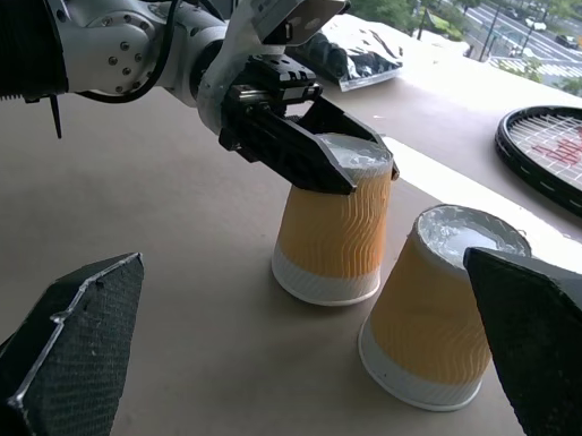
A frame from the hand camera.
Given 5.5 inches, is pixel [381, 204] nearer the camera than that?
no
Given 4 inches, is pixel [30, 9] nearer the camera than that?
no
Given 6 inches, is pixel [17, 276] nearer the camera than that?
no
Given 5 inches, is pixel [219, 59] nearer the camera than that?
no
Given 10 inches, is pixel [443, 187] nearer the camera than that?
no
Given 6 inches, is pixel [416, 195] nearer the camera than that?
no
